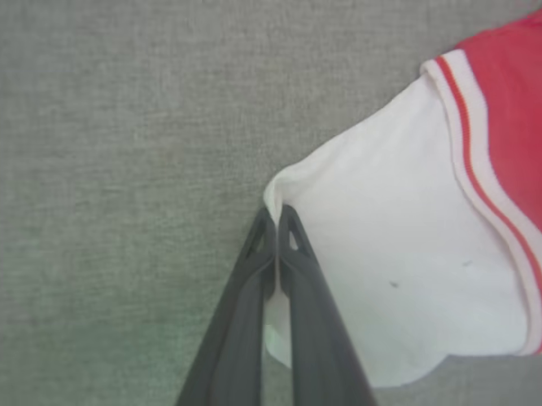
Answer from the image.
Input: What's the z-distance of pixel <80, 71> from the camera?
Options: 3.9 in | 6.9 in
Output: 3.9 in
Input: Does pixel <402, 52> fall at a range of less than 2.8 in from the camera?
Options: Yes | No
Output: No
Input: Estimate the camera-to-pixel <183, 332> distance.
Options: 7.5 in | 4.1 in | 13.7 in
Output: 4.1 in
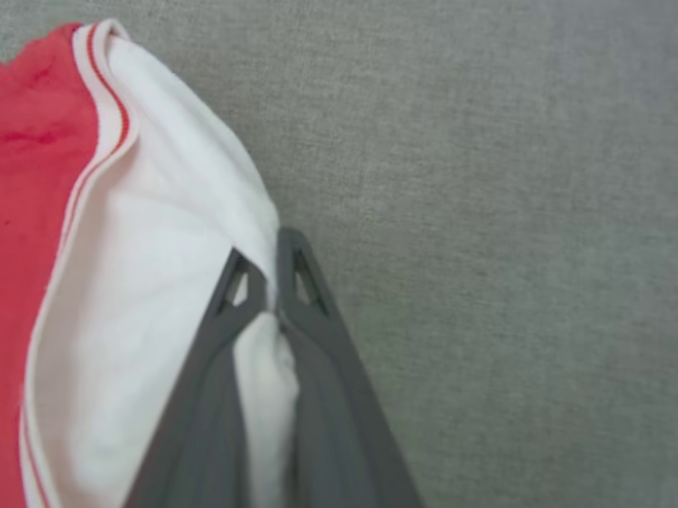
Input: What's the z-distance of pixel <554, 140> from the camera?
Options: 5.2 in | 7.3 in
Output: 7.3 in
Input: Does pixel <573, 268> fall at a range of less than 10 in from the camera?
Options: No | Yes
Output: Yes
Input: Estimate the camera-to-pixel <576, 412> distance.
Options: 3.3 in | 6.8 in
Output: 6.8 in
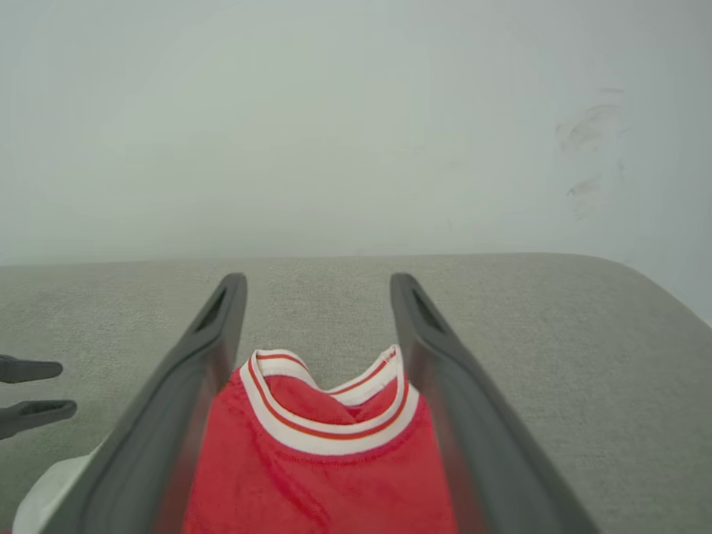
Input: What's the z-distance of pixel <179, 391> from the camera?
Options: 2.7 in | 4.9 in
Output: 2.7 in
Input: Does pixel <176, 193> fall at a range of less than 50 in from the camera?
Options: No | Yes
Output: Yes
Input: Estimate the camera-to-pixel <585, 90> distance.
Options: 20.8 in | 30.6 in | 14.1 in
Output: 20.8 in
